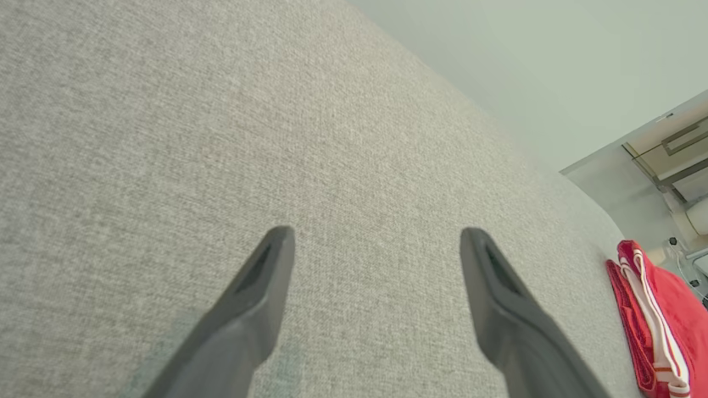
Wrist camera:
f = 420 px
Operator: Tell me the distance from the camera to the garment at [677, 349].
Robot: Close to 33.8 centimeters.
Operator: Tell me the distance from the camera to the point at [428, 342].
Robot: Close to 18.6 centimeters.
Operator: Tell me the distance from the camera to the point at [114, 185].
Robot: Close to 12.9 centimeters.
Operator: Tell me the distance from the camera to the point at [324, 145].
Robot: Close to 20.2 centimeters.
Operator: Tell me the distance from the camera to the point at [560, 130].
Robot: Close to 83.6 centimeters.
